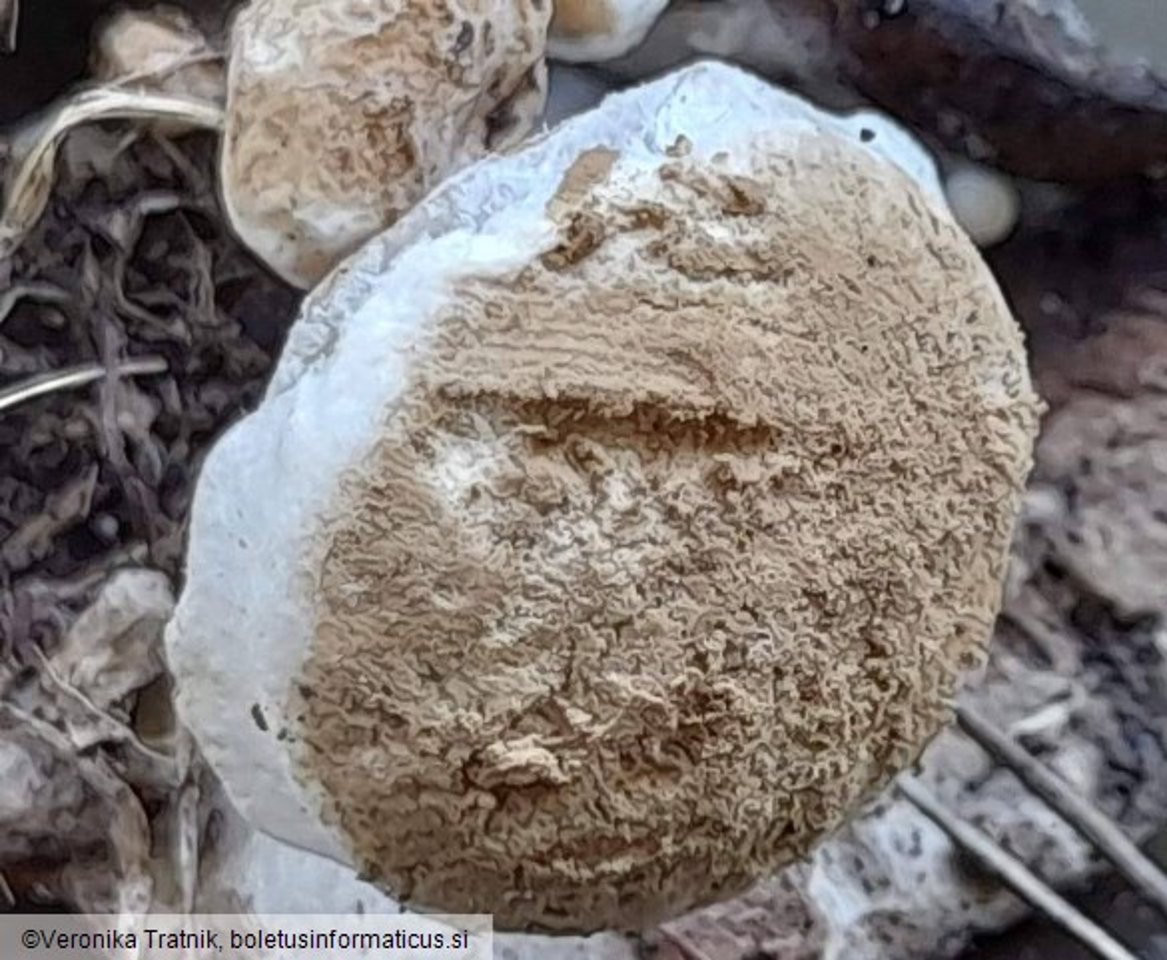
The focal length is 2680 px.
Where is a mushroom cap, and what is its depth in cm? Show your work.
Position in the image: (611, 513)
Opposite edges: (282, 837), (940, 196)
Span in the image = sqrt((940 - 282)^2 + (837 - 196)^2) = 919 px
Physical span ≈ 2.0 cm
Distance = focal length * physical span / span in the image = 2680 * 2.0 / 919 = 5.8 cm
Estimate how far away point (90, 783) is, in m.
0.073
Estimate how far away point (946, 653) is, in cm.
6.2
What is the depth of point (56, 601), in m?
0.073
